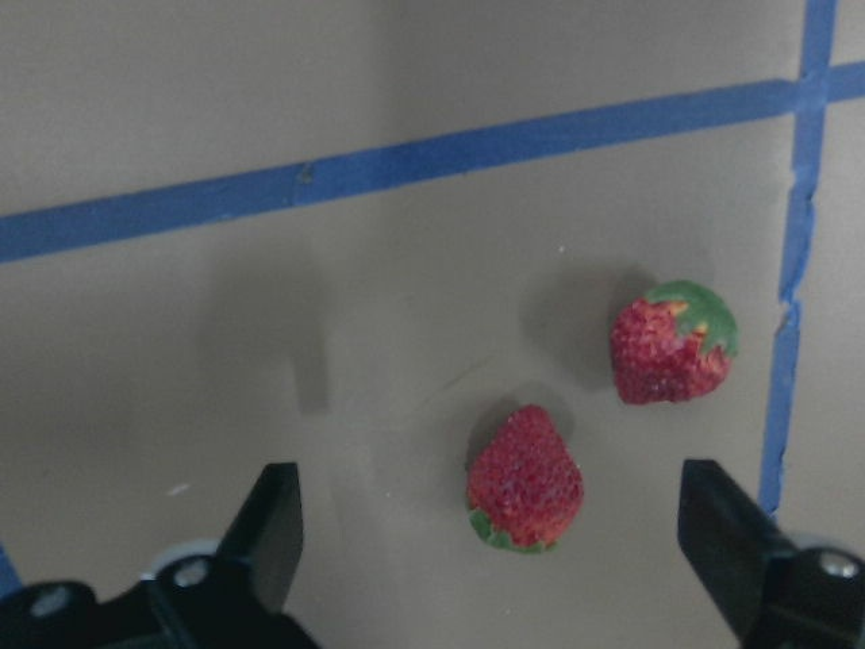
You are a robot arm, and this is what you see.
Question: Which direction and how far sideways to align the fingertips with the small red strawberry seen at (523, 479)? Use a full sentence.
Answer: For the fingers to line up with the small red strawberry seen at (523, 479), the hand should shift 10mm to the right.

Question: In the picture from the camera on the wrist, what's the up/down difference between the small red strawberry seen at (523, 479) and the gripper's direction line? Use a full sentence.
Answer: In the gripper frame, the vertical correction needed to align with the small red strawberry seen at (523, 479) is 4mm down.

